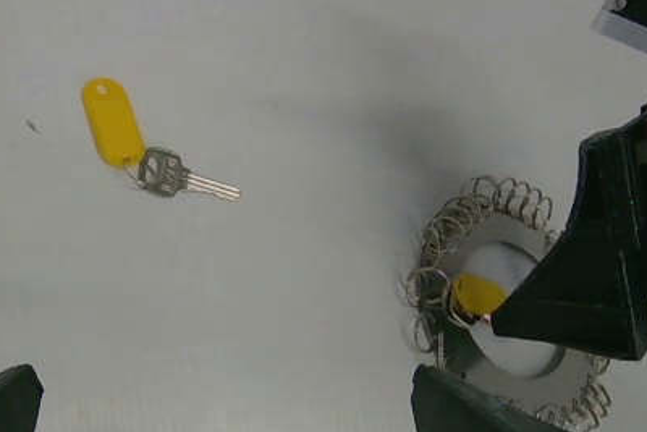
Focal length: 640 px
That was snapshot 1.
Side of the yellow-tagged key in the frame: left.
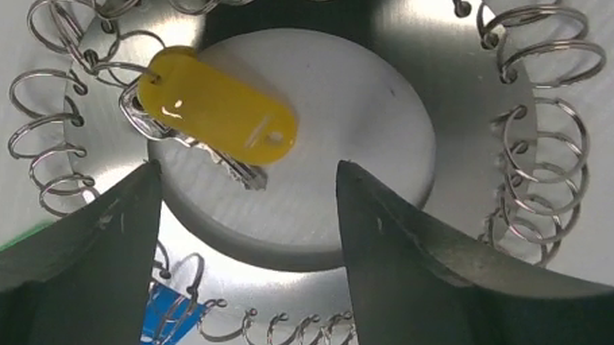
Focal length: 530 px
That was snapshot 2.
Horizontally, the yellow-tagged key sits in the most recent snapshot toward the left.
